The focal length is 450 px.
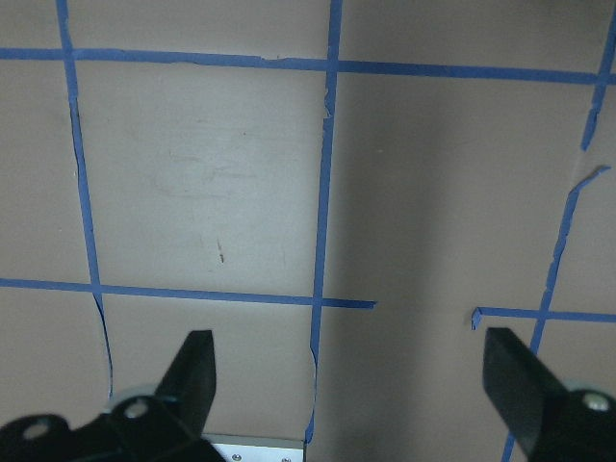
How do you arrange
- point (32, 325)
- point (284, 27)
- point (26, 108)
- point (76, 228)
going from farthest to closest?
point (32, 325), point (76, 228), point (26, 108), point (284, 27)

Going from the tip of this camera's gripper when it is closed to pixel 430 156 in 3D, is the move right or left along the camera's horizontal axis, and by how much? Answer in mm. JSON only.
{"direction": "right", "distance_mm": 97}

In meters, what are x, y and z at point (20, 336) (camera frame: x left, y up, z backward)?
(0.333, -0.121, -0.507)

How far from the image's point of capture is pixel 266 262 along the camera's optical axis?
465 millimetres

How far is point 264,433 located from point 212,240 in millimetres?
253

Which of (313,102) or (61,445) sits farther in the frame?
(313,102)

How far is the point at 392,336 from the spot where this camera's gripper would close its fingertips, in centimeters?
34.9

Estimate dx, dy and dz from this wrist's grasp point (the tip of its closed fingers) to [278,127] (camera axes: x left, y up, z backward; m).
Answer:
(0.046, 0.134, -0.259)

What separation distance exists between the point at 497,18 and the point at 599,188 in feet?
0.620

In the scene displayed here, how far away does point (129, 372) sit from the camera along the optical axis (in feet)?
1.700

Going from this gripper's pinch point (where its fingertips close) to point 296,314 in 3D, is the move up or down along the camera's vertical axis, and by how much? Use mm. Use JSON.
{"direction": "down", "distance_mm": 52}

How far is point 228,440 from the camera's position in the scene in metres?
0.542

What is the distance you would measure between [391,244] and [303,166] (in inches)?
4.69

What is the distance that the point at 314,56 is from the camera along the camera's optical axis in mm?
397

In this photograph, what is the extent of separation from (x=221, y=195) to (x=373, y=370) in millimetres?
256

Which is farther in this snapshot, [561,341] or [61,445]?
[561,341]

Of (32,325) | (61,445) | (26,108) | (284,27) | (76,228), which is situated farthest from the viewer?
(32,325)

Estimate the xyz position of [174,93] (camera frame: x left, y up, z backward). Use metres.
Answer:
(0.129, 0.124, -0.410)

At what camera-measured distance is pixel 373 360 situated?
1.648ft

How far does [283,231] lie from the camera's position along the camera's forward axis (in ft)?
1.487

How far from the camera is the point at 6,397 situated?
538 mm

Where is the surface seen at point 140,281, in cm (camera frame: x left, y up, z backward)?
(18.6, -5.5, -47.7)

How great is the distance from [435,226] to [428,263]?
40 mm

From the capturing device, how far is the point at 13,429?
0.092 meters

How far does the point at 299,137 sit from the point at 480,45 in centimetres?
17.7

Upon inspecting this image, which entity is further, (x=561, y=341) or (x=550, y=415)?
(x=561, y=341)

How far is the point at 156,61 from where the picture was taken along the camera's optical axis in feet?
1.317
